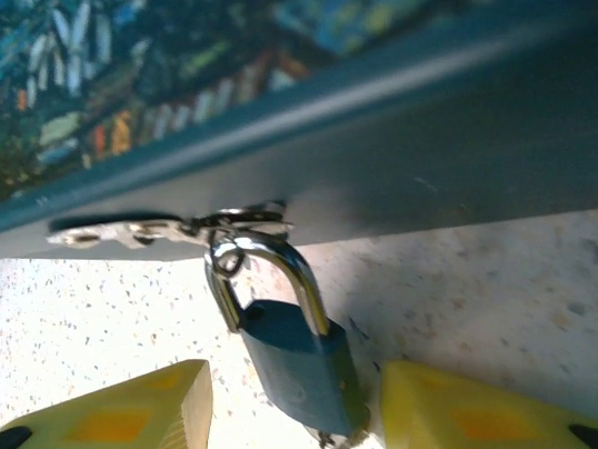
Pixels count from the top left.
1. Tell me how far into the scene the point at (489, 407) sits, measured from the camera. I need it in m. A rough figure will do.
0.07 metres
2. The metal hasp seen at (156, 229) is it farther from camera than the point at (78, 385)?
no
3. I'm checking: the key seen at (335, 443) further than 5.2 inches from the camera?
no
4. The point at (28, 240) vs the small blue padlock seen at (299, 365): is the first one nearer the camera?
yes
